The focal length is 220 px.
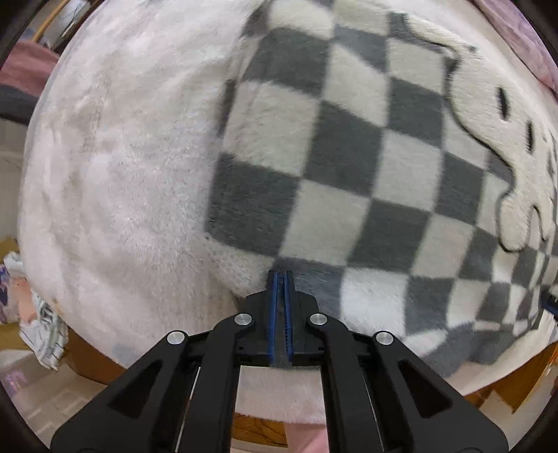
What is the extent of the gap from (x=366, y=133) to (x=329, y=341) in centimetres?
10.2

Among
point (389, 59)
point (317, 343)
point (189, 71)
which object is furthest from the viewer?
point (189, 71)

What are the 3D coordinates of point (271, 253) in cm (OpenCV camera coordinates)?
(-0.5, 1.4, 11.3)

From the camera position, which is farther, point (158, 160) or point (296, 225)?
point (158, 160)

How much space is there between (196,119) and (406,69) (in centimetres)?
15.5

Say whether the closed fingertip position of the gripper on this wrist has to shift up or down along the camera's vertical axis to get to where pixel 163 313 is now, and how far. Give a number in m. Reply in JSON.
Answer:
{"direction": "down", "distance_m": 0.041}

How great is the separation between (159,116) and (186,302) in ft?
0.50

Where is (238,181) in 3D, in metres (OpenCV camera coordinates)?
(-0.022, -0.023, 0.109)

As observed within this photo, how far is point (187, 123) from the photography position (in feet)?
0.46

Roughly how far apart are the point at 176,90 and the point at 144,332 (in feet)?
0.73

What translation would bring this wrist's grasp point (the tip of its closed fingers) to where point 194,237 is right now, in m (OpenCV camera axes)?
(-0.061, -0.026, 0.015)

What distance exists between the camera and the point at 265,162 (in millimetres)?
106

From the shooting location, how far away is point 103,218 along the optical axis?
0.505 ft

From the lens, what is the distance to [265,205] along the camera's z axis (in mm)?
109

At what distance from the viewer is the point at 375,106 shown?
10.1 cm

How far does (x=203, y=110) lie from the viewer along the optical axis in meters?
0.14

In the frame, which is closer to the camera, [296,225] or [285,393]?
[296,225]

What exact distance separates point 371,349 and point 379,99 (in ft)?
0.41

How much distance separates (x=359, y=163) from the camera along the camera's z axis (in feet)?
0.34

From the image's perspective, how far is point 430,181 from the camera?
10.5 cm

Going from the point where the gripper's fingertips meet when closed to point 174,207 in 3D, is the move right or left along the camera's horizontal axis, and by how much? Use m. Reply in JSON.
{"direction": "left", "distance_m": 0.078}

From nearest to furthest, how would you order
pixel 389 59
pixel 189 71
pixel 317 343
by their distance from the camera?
pixel 317 343
pixel 389 59
pixel 189 71

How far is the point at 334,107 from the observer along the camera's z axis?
10.1cm

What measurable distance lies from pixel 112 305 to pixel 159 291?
77mm

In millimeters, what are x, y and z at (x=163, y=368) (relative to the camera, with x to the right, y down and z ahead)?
(-35, 43, 48)

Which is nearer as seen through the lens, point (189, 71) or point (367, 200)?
point (367, 200)

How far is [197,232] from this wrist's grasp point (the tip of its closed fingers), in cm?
6.7
